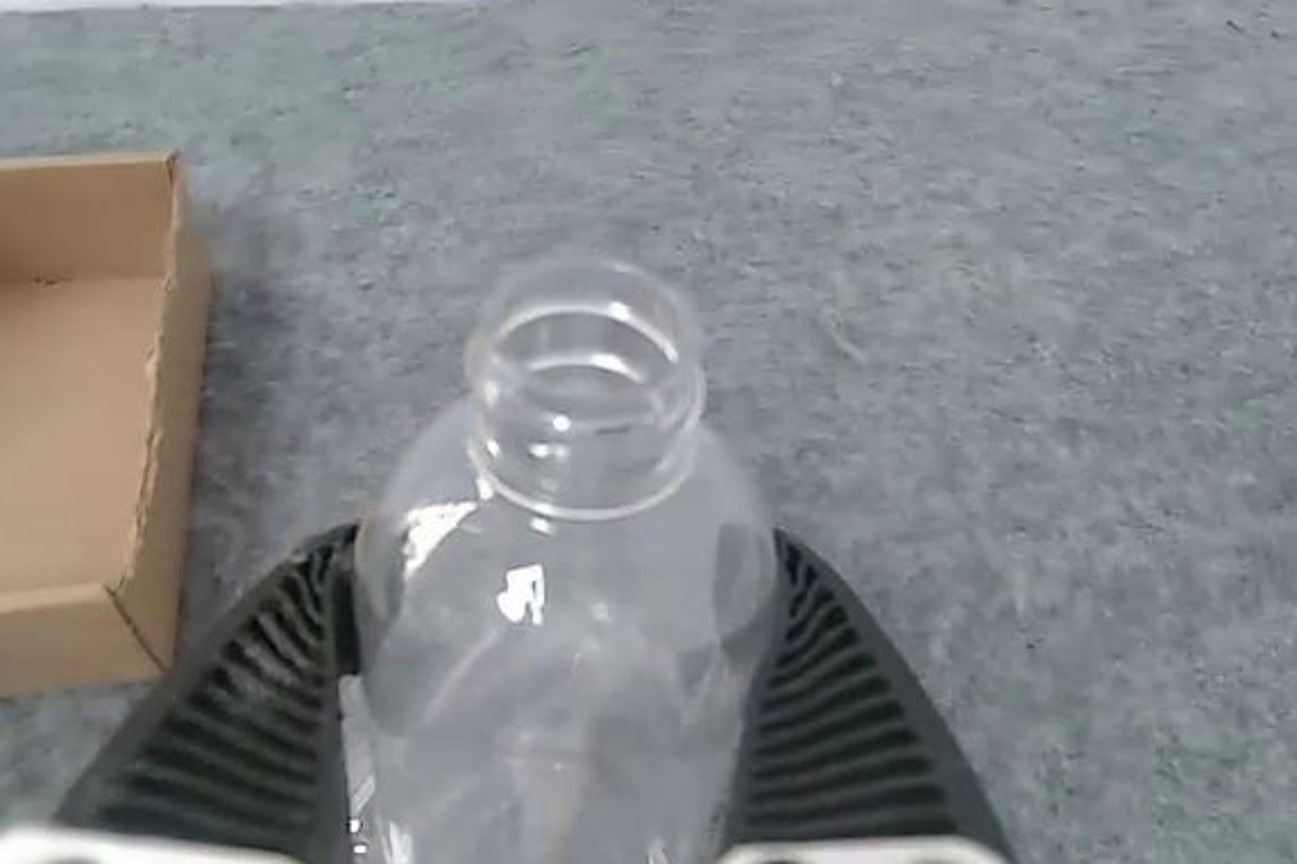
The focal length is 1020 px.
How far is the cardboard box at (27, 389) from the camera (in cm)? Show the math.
Actual size ≈ 15.8 cm
Edges: (27, 162), (27, 690)
Size in pixels = 690 - 162 = 528 px
Depth = focal length · actual size / size in pixels = 1020 · 15.8 / 528 = 30.5 cm
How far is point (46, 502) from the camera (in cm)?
30.4
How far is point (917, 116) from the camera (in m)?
0.395
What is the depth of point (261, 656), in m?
0.104
